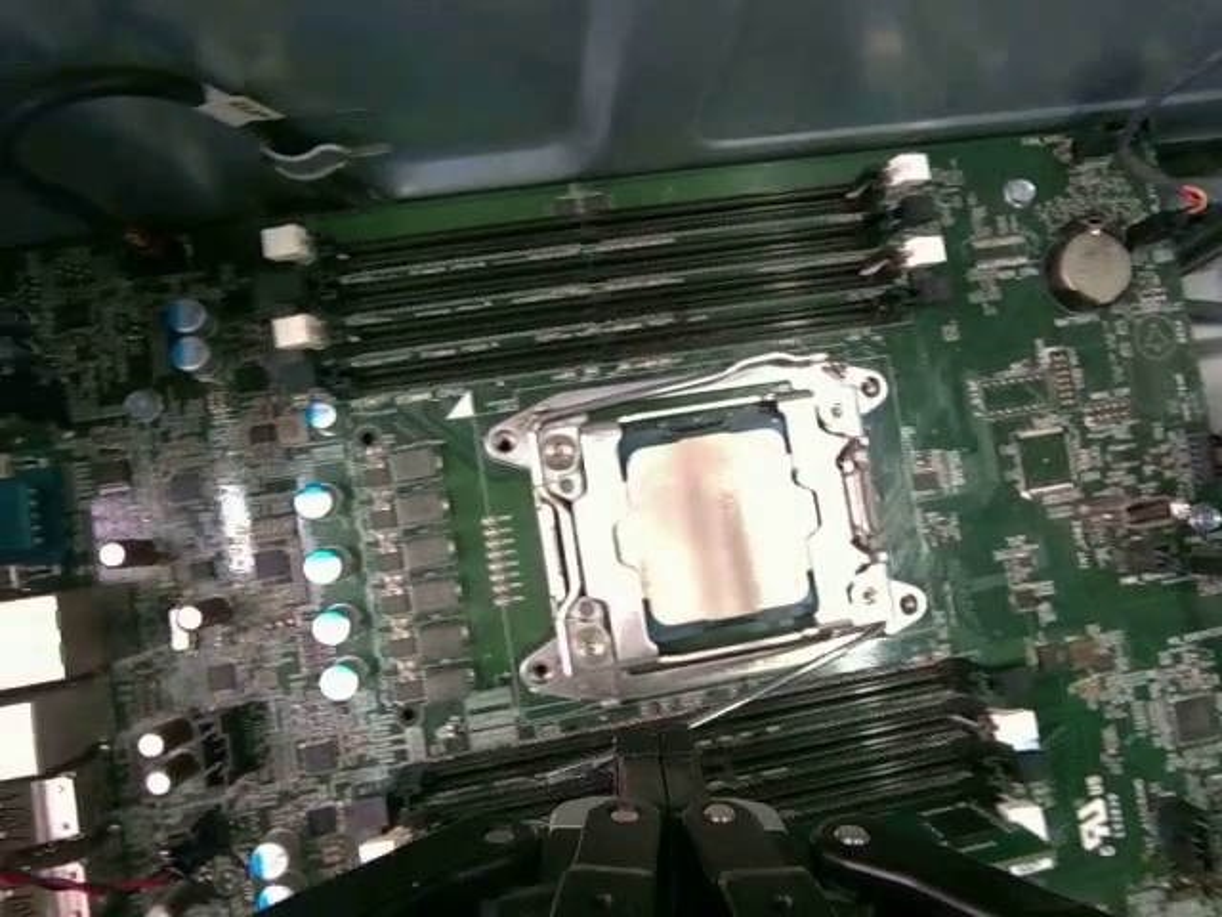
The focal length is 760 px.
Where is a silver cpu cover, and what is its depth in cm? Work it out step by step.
Pixel: (715, 526)
Opposite edges: (545, 555), (870, 497)
Span in pixels = sqrt((870 - 545)**2 + (555 - 497)**2) = 330 px
Actual span ~ 8.1 cm
Depth = focal length * actual span / span in pixels = 760 * 8.1 / 330 = 18.7 cm
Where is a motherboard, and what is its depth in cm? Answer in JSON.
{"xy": [401, 501], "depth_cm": 17.4}
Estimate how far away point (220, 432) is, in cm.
17.8
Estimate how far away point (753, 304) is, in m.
0.192
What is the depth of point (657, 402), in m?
0.186
